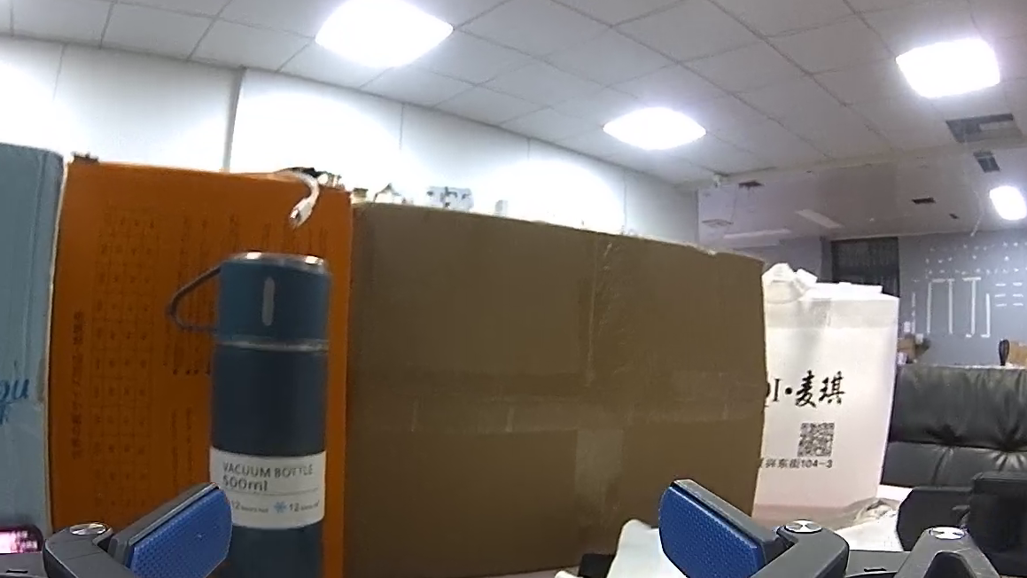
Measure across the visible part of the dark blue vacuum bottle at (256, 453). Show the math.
Real span: about 6.2 cm
Opposite edges: (210, 453), (324, 455)
Apparent span = sqrt((324 - 210)^2 + (455 - 453)^2) = 114 px
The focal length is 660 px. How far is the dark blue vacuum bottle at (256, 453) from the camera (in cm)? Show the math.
Distance = focal length * real span / apparent span = 660 * 6.2 / 114 = 35.9 cm
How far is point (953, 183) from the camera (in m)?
4.475
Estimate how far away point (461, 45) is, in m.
3.583
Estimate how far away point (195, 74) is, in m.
3.693
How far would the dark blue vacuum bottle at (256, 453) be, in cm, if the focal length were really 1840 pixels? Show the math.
Distance = focal length * real span / apparent span = 1840 * 6.2 / 114 = 100.1 cm
